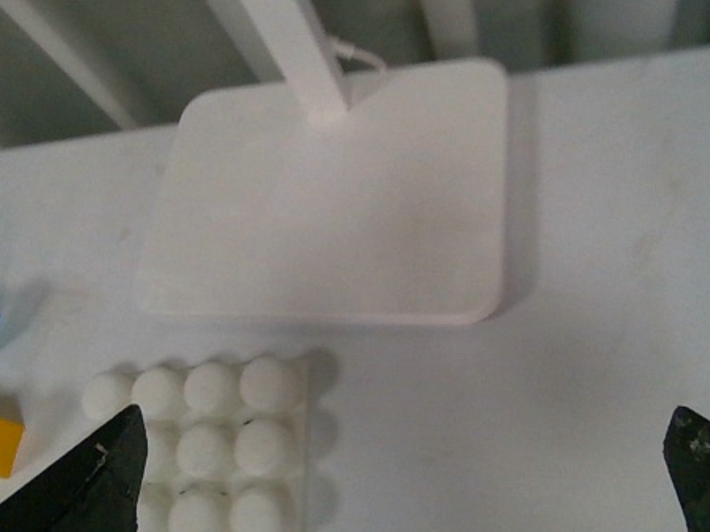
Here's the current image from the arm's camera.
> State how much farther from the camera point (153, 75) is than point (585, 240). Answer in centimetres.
16.0 cm behind.
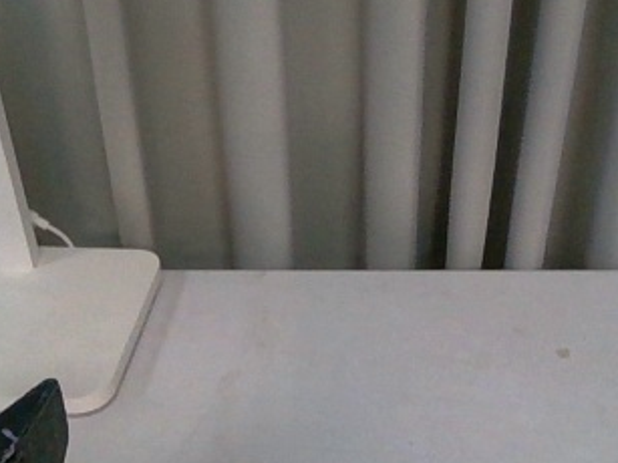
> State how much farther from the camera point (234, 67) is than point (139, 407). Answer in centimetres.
8.2 cm behind.
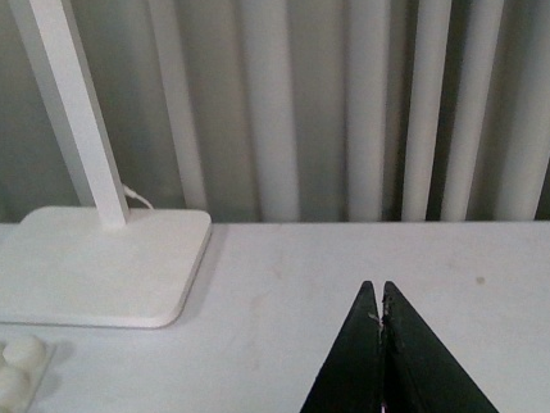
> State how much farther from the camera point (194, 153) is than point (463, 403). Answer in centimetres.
51.8 cm behind.
